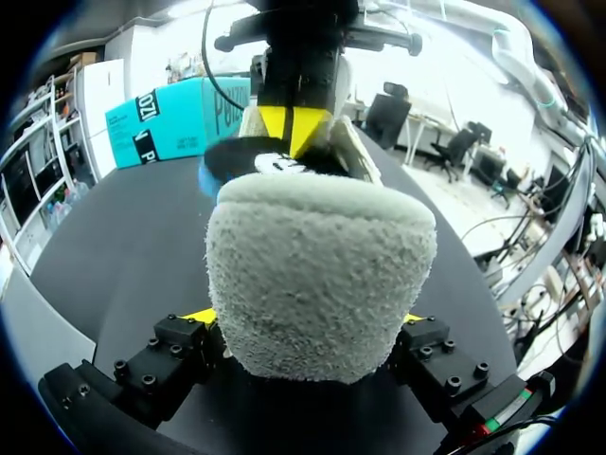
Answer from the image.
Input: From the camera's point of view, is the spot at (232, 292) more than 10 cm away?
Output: no
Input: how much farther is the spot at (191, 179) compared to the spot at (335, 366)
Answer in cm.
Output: It's 20.4 cm farther away.
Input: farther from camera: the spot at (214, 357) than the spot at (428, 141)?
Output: no
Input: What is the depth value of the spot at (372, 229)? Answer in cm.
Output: I'd say 4.5 cm.
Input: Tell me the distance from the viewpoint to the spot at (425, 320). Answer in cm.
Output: Roughly 7.5 cm from the viewpoint.
